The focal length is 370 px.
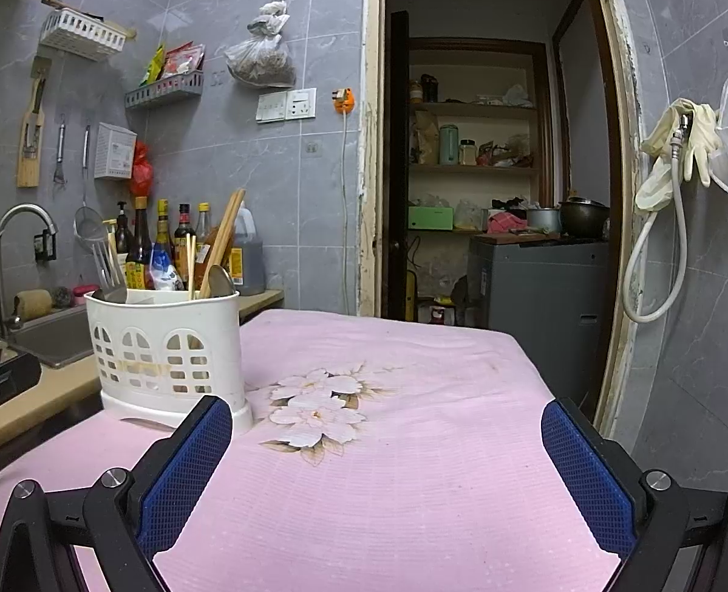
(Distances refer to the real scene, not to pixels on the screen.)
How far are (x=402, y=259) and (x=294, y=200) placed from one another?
0.901m

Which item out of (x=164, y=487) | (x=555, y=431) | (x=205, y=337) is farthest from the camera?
(x=205, y=337)

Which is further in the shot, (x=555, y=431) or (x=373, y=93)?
(x=373, y=93)

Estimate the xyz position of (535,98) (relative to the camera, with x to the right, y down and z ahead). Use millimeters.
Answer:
(997, -1158, 1805)

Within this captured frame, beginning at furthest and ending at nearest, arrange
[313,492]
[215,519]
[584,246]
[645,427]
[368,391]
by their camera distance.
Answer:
1. [584,246]
2. [645,427]
3. [368,391]
4. [313,492]
5. [215,519]

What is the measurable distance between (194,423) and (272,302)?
87.5 cm

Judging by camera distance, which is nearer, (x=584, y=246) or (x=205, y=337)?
(x=205, y=337)

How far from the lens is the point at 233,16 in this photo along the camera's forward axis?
882 millimetres

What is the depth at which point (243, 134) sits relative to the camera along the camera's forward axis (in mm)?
944

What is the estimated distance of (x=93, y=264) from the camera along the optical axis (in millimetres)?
881

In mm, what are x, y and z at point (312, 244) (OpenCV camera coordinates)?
(-135, -135, 965)

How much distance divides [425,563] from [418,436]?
0.148 meters

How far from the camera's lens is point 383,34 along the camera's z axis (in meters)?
0.854

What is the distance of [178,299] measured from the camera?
0.360 meters

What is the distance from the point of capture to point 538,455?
268mm

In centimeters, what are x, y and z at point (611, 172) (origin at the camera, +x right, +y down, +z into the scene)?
(71.1, -35.8, 86.7)

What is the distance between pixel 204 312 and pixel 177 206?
35.57 inches

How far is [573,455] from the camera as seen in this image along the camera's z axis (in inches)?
3.24

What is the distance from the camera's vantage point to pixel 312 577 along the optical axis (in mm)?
167

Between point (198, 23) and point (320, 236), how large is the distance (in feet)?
2.859

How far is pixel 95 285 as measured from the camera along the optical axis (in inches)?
33.62

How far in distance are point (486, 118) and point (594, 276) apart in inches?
51.76

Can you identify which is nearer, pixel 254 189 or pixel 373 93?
pixel 373 93
